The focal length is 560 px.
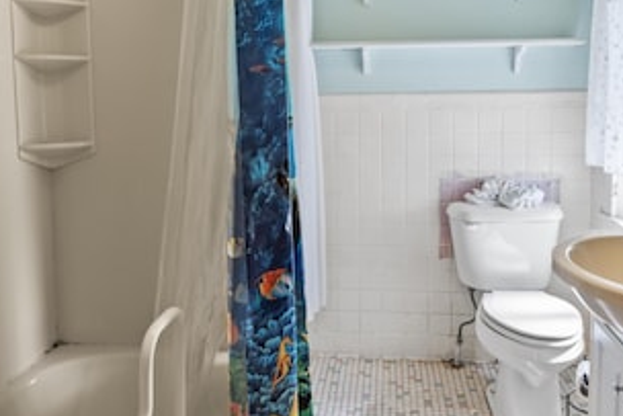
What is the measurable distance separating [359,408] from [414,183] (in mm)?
1044

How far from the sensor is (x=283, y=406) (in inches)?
58.4

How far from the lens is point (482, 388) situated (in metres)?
2.69

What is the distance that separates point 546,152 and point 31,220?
2.20 meters

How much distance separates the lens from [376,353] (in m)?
2.97

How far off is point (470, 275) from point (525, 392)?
54 cm

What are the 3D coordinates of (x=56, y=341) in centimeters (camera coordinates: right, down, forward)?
(-91, 46, 208)

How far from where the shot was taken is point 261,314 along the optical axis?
4.73 feet

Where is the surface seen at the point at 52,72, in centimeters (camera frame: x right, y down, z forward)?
(-89, -47, 190)

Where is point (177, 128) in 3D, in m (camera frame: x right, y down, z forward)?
(-0.36, -0.22, 1.49)

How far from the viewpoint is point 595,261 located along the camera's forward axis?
1590 mm

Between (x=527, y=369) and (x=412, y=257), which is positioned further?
(x=412, y=257)

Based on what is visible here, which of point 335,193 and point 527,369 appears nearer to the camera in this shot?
point 527,369

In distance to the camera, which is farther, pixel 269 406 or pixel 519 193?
pixel 519 193

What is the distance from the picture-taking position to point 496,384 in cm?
238

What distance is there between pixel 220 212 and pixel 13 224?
0.79 meters

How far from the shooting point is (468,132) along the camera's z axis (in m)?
2.68

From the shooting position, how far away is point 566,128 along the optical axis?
2625mm

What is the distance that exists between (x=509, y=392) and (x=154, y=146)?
164 cm

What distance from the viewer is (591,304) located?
4.73 ft

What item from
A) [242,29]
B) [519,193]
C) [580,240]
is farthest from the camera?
[519,193]

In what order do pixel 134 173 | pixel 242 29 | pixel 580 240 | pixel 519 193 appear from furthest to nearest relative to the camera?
1. pixel 519 193
2. pixel 134 173
3. pixel 580 240
4. pixel 242 29

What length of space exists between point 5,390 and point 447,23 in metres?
2.31
